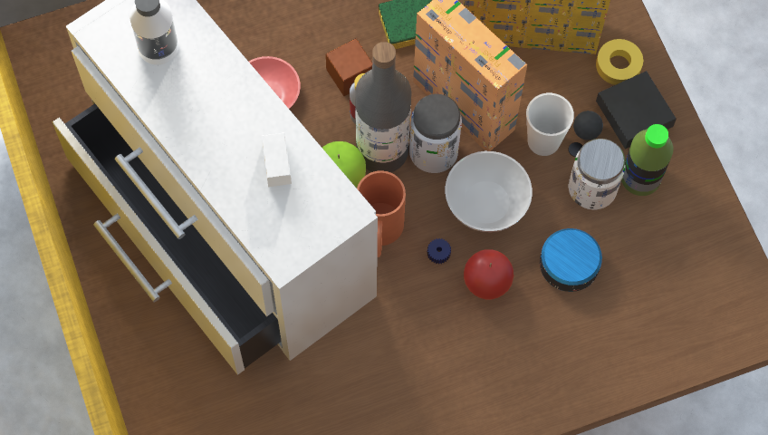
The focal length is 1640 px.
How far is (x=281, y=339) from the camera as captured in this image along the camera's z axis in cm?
221.4

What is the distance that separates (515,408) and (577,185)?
325 mm

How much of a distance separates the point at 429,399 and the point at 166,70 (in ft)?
1.878

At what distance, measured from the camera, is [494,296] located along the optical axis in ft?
7.428

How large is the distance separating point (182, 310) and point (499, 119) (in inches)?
20.38

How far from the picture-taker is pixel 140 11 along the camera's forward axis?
200.5 cm

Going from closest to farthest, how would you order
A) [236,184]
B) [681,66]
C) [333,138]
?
[236,184] < [333,138] < [681,66]

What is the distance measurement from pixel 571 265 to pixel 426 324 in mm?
218

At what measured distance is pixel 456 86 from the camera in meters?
2.305

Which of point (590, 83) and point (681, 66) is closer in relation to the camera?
point (590, 83)

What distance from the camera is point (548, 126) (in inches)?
94.20

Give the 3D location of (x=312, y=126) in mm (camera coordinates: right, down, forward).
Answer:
(-105, -133, 2399)

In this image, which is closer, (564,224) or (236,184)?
(236,184)

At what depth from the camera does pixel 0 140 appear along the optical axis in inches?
120.04

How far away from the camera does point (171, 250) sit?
90.69 inches

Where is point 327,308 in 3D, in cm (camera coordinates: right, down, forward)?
(-7.6, 12.1, 218.8)

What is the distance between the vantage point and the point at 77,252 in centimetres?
232.1
